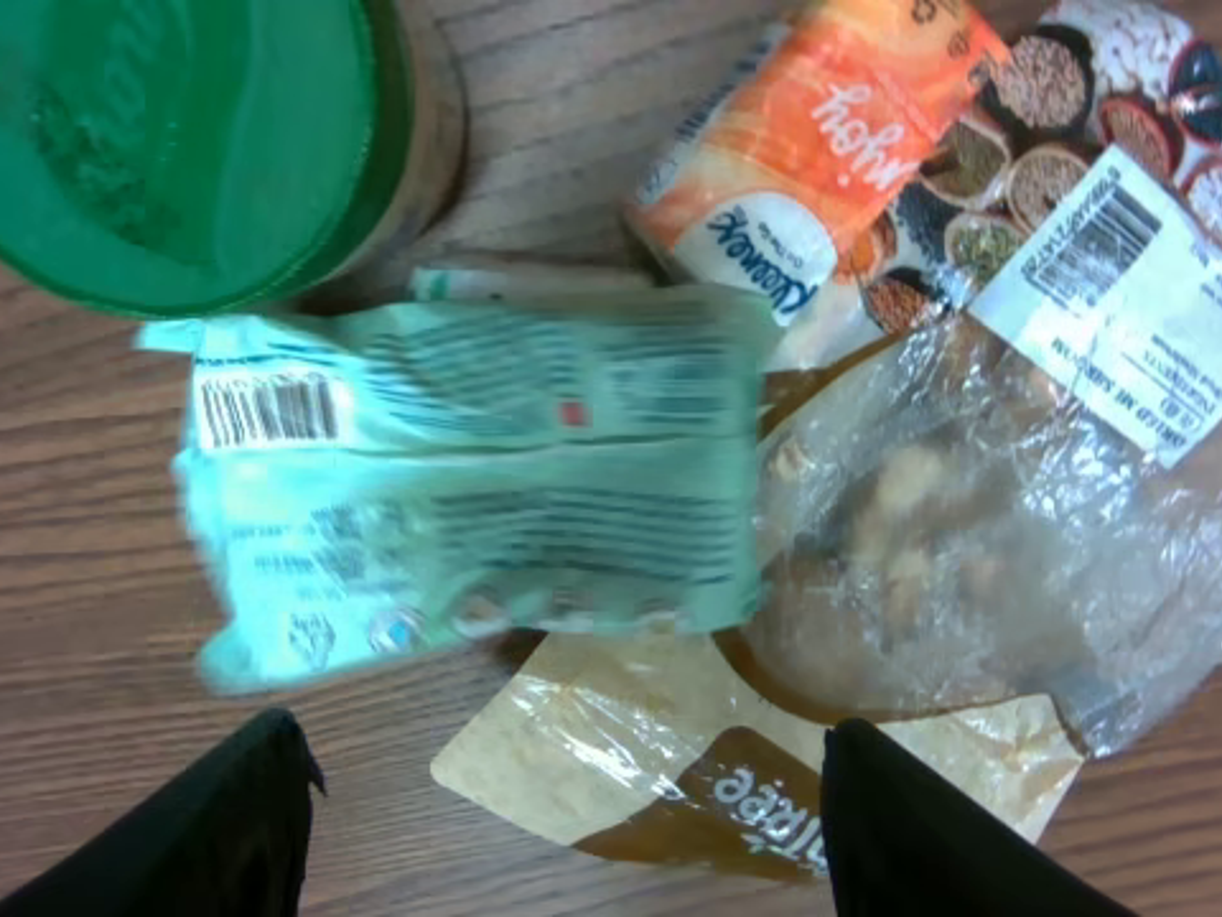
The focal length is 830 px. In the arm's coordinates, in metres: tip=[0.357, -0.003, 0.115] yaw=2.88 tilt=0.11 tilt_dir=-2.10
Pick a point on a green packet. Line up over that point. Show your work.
Green packet: pixel (467, 467)
Going straight down, the gripper lands at: (577, 543)
Offset right in the image ≈ -0.020 m
Offset up in the image ≈ 0.014 m
Image right, in the arm's axes = (cos(yaw), sin(yaw)) = (cos(2.88), sin(2.88)) = (-0.966, 0.259)
Image up, in the arm's axes = (-sin(yaw), cos(yaw)) = (-0.259, -0.966)
Move = offset right × image right + offset up × image up = -0.020 × (-0.966, 0.259) + 0.014 × (-0.259, -0.966) = (0.016, -0.019) m
Target = tip + move = (0.357, -0.003) + (0.016, -0.019) = (0.373, -0.022) m
Distance to move = √(0.016² + (-0.019)²) = 0.025 m
Already lined up (within 0.02 m)? 0.025 ≥ 0.02, so no
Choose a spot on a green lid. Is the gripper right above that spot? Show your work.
Green lid: pixel (154, 141)
Going straight down, the gripper lands at: (577, 543)
Offset right in the image ≈ -0.057 m
Offset up in the image ≈ 0.067 m
Image right, in the arm's axes = (cos(yaw), sin(yaw)) = (cos(2.88), sin(2.88)) = (-0.966, 0.259)
Image up, in the arm's axes = (-sin(yaw), cos(yaw)) = (-0.259, -0.966)
Move = offset right × image right + offset up × image up = -0.057 × (-0.966, 0.259) + 0.067 × (-0.259, -0.966) = (0.038, -0.079) m
Target = tip + move = (0.357, -0.003) + (0.038, -0.079) = (0.395, -0.082) m
Distance to move = √(0.038² + (-0.079)²) = 0.088 m
Lined up (within 0.02 m)? 0.088 ≥ 0.02, so no
